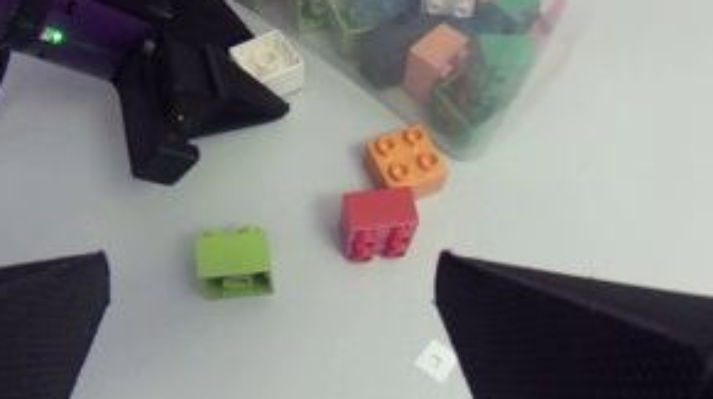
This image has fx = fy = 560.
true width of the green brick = 3.3cm
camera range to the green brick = 22.9cm
